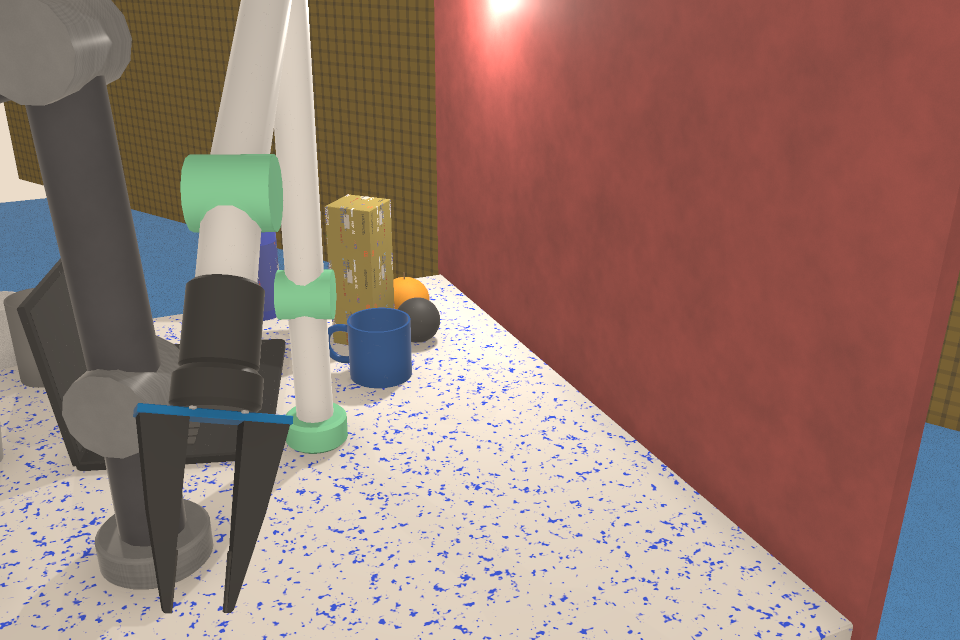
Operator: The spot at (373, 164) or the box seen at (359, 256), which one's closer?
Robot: The box seen at (359, 256)
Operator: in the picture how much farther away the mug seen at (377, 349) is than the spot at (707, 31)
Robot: 33.4 centimeters
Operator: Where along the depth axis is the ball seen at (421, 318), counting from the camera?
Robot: 130.4 centimeters
